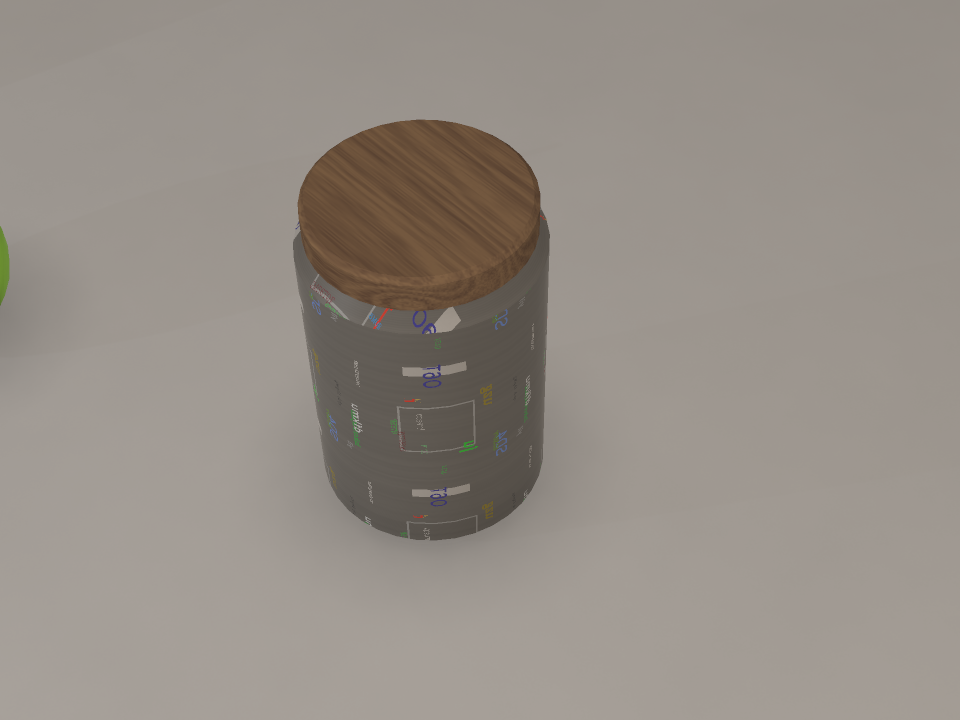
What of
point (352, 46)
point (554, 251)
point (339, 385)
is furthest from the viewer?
point (352, 46)

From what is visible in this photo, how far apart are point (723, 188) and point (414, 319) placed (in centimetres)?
26.5

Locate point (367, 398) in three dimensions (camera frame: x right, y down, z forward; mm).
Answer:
(-38, 13, 499)

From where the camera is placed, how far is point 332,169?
0.490 metres

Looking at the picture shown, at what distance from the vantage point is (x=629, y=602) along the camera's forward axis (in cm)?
54.3

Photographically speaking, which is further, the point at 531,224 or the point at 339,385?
the point at 339,385

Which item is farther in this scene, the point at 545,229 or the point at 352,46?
the point at 352,46

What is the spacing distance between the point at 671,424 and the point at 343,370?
16.0cm

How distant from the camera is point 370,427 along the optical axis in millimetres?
511

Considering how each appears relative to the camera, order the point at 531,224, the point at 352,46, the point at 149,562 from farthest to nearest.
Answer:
the point at 352,46, the point at 149,562, the point at 531,224

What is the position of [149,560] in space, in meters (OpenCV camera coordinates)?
(-0.123, 0.075, 0.557)

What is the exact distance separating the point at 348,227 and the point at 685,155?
0.275 metres

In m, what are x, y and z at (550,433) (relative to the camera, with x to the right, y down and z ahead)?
(0.028, 0.029, 0.595)

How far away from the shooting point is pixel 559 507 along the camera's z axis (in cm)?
57.1

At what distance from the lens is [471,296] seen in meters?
0.466

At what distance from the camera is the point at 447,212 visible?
1.560ft

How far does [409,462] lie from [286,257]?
0.575 ft

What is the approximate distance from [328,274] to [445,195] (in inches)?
1.82

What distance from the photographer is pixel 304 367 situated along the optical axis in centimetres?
61.9

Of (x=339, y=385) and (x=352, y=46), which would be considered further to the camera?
(x=352, y=46)

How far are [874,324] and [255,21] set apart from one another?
35.7 centimetres

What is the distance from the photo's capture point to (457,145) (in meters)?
0.497

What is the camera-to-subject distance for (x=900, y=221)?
0.672 m
